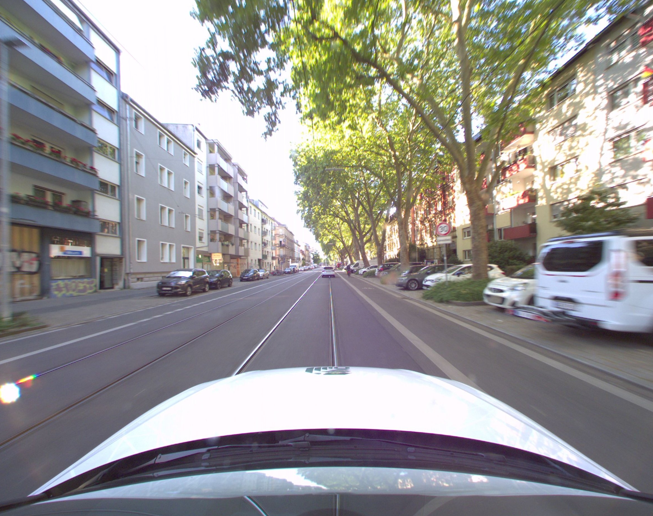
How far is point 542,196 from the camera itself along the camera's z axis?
21.6m

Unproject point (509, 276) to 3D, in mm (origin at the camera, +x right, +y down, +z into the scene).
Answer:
(5947, 601, 8875)

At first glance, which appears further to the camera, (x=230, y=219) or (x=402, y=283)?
(x=230, y=219)

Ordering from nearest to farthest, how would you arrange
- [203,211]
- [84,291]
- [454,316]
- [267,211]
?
[454,316] < [84,291] < [203,211] < [267,211]

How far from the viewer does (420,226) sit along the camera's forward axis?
1975 inches

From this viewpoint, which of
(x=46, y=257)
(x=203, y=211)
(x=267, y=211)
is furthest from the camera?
(x=267, y=211)

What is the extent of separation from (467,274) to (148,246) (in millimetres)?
23360

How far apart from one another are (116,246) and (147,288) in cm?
363

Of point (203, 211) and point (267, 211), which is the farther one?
point (267, 211)

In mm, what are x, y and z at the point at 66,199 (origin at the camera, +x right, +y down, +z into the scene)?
(-16001, -3512, 16541)

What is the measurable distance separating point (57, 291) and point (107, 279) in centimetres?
440

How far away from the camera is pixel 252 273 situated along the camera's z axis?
107ft

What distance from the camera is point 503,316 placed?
758 cm

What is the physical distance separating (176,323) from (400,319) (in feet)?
20.4

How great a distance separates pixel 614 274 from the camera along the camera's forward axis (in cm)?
478

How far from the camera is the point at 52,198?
1609 cm

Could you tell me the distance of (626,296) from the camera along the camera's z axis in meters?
4.68

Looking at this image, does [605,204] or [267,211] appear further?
[267,211]

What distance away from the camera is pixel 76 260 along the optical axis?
16431mm

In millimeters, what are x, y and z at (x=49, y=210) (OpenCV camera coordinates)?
(-14496, -2439, 14049)

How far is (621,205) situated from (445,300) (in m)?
14.5

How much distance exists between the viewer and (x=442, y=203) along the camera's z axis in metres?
39.6

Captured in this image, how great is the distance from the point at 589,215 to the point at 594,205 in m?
3.88
